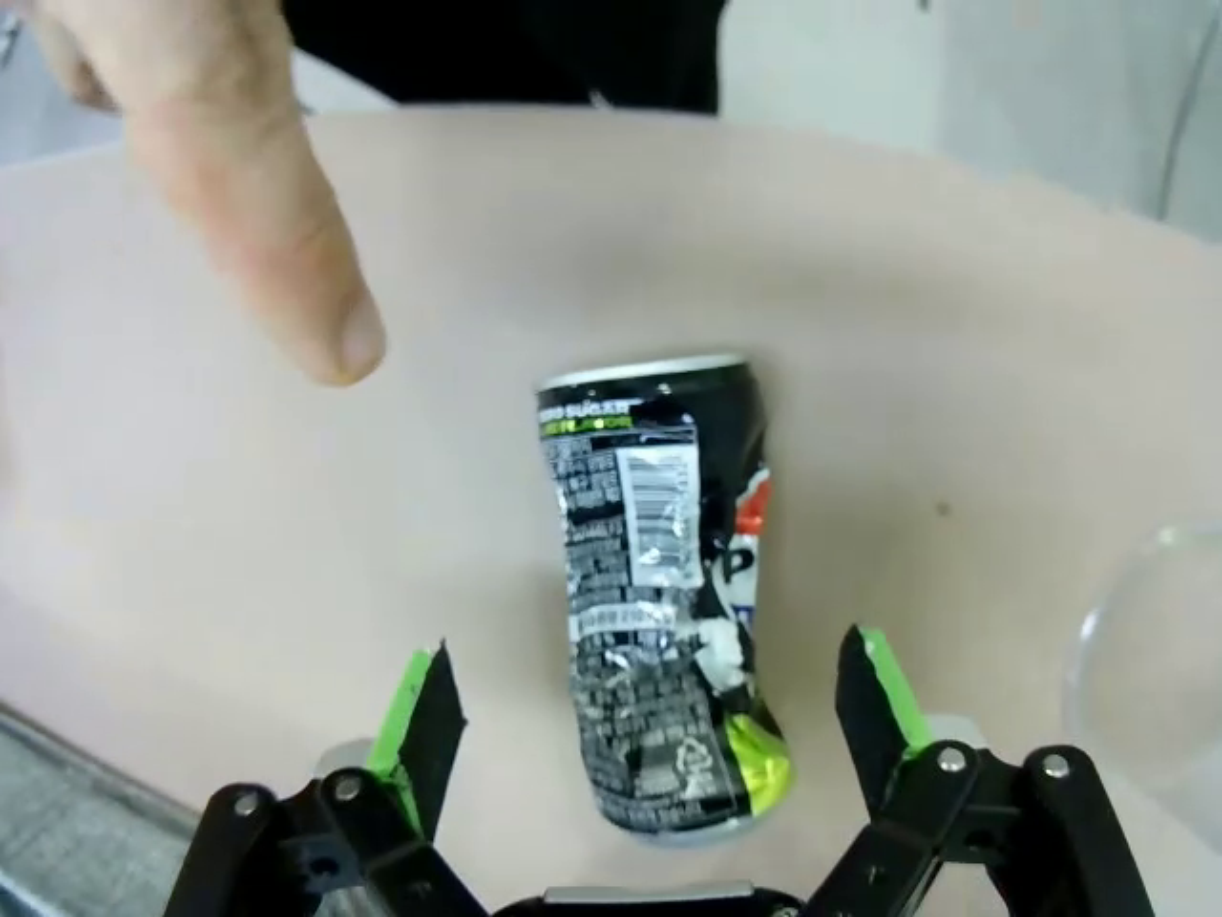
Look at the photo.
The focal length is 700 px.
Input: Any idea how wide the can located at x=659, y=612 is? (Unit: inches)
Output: Width-wise, the can located at x=659, y=612 comes in at 1.6 inches.
